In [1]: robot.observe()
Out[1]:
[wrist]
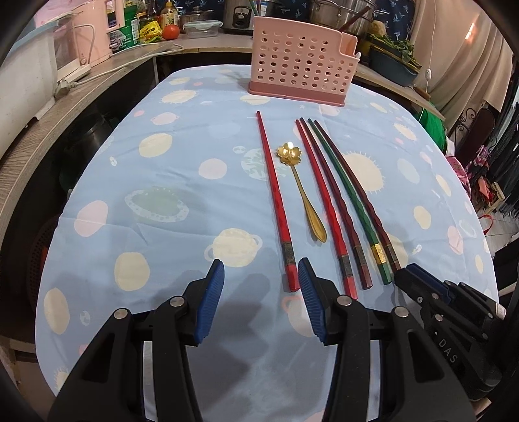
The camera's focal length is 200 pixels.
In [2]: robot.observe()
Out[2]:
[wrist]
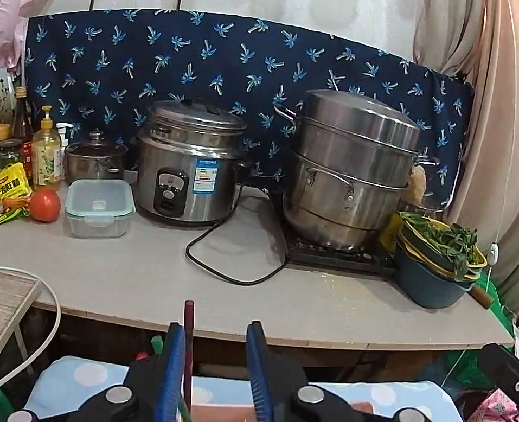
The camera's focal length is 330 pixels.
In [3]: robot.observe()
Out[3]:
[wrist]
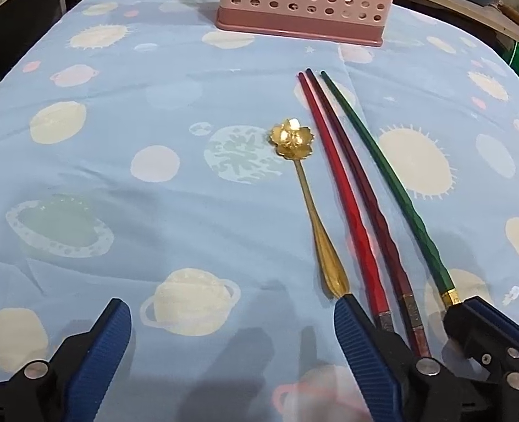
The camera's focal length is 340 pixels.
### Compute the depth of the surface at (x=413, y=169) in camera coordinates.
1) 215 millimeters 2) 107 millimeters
1

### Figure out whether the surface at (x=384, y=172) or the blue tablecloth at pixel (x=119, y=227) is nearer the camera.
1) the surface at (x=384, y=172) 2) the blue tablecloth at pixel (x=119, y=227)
2

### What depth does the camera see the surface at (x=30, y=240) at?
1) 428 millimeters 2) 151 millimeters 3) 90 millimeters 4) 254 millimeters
2

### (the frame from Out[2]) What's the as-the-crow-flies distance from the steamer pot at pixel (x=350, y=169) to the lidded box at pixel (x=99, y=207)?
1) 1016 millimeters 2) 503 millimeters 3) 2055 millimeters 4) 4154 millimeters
2

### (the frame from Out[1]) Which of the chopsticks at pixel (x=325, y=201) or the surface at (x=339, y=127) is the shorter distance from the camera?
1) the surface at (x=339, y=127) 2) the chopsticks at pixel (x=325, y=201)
2

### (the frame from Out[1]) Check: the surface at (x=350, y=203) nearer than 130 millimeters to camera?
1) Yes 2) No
2

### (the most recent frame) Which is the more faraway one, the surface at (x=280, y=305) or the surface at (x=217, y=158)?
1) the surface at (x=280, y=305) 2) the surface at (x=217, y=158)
2

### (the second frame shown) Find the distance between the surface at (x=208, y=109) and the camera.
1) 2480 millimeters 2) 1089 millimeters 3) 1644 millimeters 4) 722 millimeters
4

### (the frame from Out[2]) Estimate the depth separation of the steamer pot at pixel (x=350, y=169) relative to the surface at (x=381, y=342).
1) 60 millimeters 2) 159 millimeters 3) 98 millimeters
3

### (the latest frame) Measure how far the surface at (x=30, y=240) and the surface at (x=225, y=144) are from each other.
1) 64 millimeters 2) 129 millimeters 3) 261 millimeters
2

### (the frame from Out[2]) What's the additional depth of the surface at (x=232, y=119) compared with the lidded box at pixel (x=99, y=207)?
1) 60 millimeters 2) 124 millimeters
2

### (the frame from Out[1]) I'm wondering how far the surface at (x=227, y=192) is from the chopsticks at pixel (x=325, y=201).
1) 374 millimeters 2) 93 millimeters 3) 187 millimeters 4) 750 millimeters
2

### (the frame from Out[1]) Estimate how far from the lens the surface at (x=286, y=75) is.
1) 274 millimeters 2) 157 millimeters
1

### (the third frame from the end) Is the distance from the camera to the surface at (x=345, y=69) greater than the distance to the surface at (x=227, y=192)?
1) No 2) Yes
2

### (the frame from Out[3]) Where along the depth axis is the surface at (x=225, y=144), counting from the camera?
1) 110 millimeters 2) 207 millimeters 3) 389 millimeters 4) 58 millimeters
2

